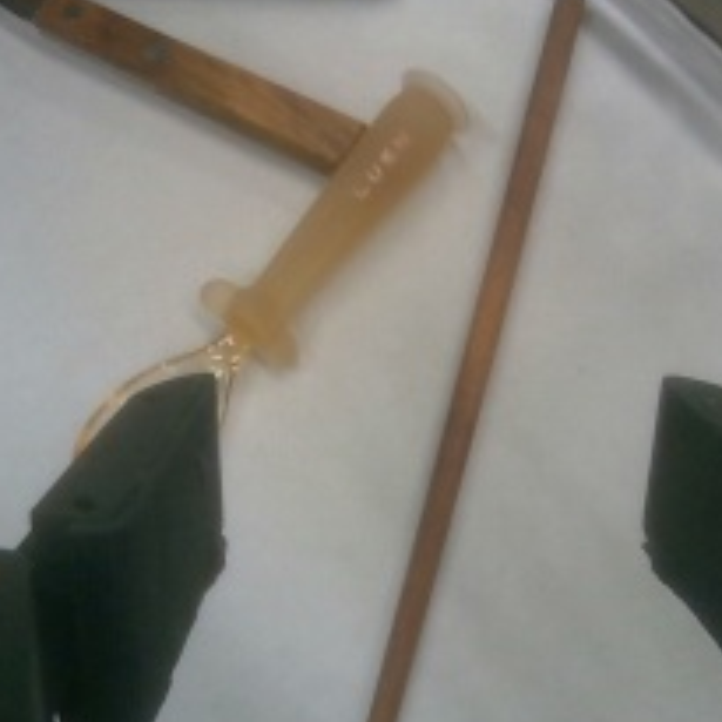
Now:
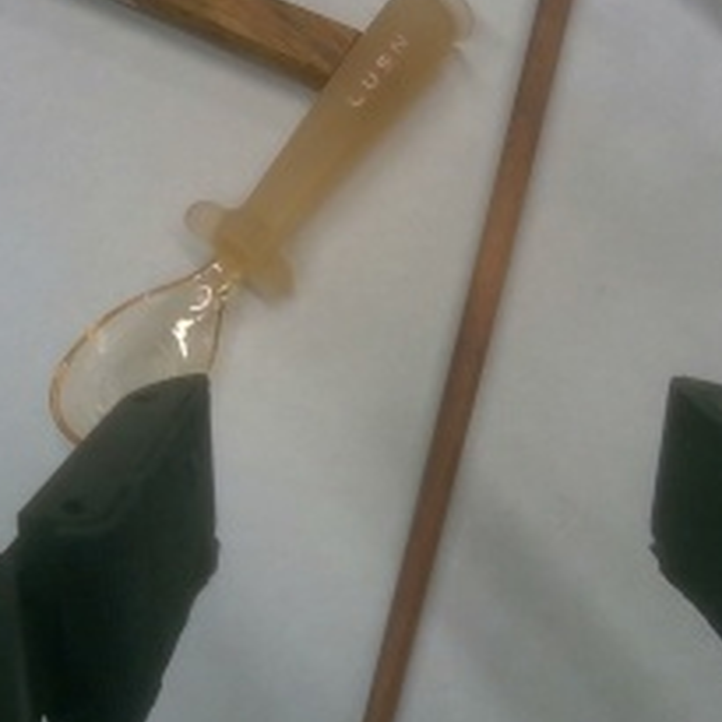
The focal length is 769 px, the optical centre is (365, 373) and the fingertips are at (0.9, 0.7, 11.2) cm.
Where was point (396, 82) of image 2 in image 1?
[398, 173]
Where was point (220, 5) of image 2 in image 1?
[236, 95]
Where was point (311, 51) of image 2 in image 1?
[320, 140]
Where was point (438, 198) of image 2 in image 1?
[434, 280]
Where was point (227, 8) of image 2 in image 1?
[242, 98]
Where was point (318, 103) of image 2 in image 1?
[327, 189]
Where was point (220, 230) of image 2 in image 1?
[232, 306]
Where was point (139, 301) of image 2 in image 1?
[155, 370]
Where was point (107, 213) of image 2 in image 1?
[126, 285]
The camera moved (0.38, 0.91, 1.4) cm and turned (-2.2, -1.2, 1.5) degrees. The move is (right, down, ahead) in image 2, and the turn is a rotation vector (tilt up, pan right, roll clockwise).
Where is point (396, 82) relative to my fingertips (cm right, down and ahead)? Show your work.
Same point in image 1: (398, 173)
Lens distortion: small
Without the rotation = (398, 173) rotated by (2.2, 1.2, -1.5) degrees = (409, 140)
Disparity in y = 140 - 82 = 58 px
Pixels from centre = 140 - 373 = -233 px
Depth = (focal length × move down - pixels from centre × move ahead) / disparity = (769 × 0.91 - (-233) × 1.4) / 58 = (699.79 - (-326.2)) / 58 = 1025.99 / 58 = 17.7 cm
Right of the camera = (x - centre x) × depth / focal length = (396 - 365) × 17.7 / 769 = 0.7 cm
Down from the camera = (y - centre y) × depth / focal length = (82 - 373) × 17.7 / 769 = -6.7 cm
From the fingertips = (right, down, depth) - fingertips = (0.7, -6.7, 17.7) - (0.9, 0.7, 11.2) = (-0.2, -7.4, 6.5) cm
Is that point where the fingertips would close? no
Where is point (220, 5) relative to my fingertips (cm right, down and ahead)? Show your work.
Same point in image 1: (236, 95)
Lens distortion: small
Without the rotation = (236, 95) rotated by (2.2, 1.2, -1.5) degrees = (243, 65)
Disparity in y = 65 - 5 = 60 px
Pixels from centre = 65 - 373 = -308 px
Depth = (focal length × move down - pixels from centre × move ahead) / disparity = (769 × 0.91 - (-308) × 1.4) / 60 = (699.79 - (-431.2)) / 60 = 1130.99 / 60 = 18.8 cm
Right of the camera = (x - centre x) × depth / focal length = (220 - 365) × 18.8 / 769 = -3.5 cm
Down from the camera = (y - centre y) × depth / focal length = (5 - 373) × 18.8 / 769 = -9.0 cm
From the fingertips = (right, down, depth) - fingertips = (-3.5, -9.0, 18.8) - (0.9, 0.7, 11.2) = (-4.4, -9.7, 7.6) cm
Is that point where the fingertips would close? no
